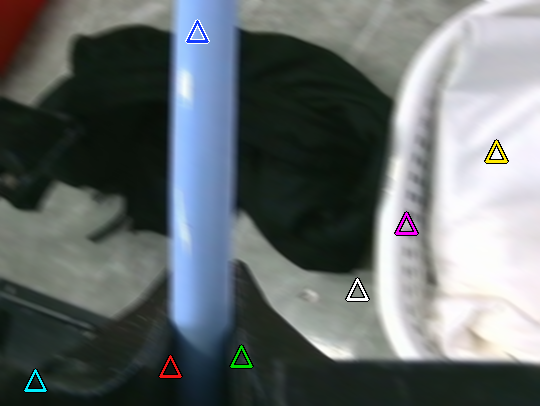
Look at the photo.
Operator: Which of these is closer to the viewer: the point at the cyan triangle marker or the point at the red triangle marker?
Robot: the point at the cyan triangle marker
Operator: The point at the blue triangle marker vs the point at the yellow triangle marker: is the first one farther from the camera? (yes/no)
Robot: no
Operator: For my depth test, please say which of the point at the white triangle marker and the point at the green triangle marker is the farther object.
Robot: the point at the white triangle marker
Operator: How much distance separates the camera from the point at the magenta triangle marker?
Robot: 31.6 cm
